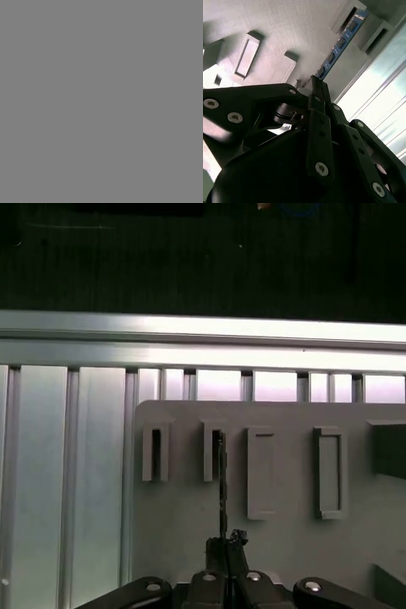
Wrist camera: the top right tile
(1) Which one is closer up, the point at (344, 104) or the grey fixture @ (276, 25)?
Solution: The grey fixture @ (276, 25).
(2) Check whether the distance from the camera to the point at (298, 122) is below 0.2m.
Solution: Yes.
(3) How far does the camera sit from the point at (398, 129) in m?
Solution: Approximately 0.261m.
(4) The point at (259, 52) nearer to the lens than the point at (242, 139)?
Solution: No.
